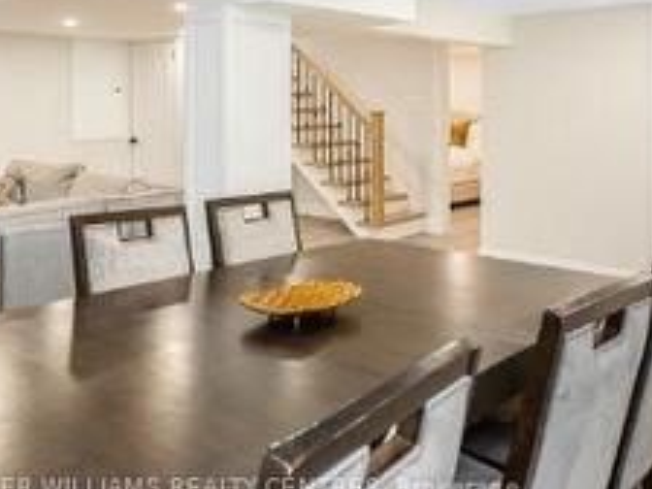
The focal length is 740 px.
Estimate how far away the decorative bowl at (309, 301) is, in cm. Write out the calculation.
Opposite edges: (244, 307), (362, 290)
Real size ≈ 31.2 cm
Size in the image = √((362 - 244)² + (307 - 290)²) = 119 px
Distance from the camera = focal length · real size / size in the image = 740 · 31.2 / 119 = 194.0 cm
